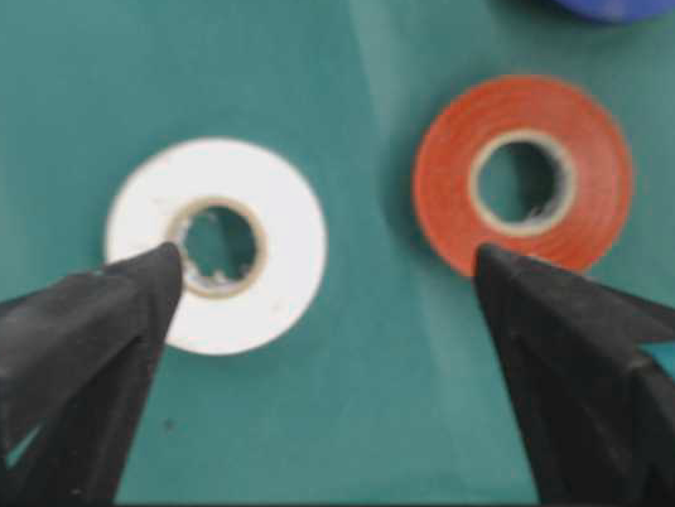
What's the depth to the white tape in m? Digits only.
0.283
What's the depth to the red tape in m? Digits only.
0.282
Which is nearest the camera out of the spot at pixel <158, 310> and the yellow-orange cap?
no yellow-orange cap in this image
